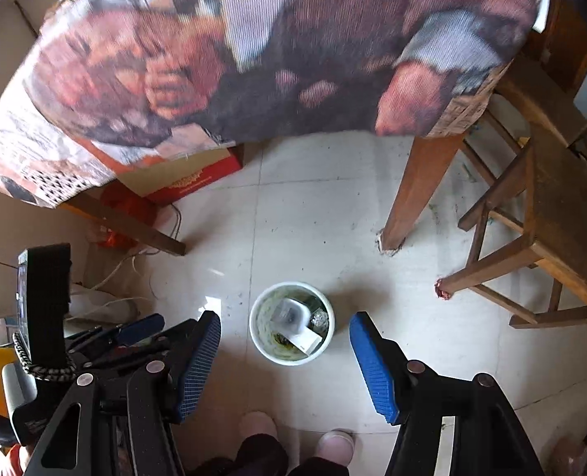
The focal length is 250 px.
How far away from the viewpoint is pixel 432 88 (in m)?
0.140

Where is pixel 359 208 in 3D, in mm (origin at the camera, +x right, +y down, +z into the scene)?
(191, -86, 713)

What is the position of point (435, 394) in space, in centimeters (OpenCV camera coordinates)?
(4.6, 4.9, 6.0)

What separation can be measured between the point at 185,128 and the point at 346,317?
0.579 metres

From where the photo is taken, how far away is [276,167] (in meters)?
0.804

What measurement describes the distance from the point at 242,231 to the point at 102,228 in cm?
50.4

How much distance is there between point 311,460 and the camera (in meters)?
0.438

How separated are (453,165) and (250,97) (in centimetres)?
78.7

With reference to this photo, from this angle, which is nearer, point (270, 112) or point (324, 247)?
point (270, 112)

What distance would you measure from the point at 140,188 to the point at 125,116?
0.642 meters

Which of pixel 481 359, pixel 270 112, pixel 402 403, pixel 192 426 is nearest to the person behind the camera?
pixel 402 403

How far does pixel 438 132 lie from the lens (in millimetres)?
181

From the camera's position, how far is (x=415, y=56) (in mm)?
117

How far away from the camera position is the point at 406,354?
0.566 m

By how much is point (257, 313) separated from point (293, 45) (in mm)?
495

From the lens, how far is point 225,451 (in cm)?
55.0

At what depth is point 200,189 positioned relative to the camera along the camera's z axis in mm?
836

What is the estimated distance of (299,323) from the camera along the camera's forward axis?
54.4cm

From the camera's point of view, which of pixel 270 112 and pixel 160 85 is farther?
pixel 270 112

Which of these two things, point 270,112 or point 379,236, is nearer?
point 270,112

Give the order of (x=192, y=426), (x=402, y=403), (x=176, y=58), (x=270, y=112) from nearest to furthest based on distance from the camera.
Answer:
(x=402, y=403)
(x=176, y=58)
(x=270, y=112)
(x=192, y=426)

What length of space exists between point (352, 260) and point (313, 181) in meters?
0.270

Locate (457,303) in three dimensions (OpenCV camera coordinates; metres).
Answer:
(0.455, 0.171, 0.577)
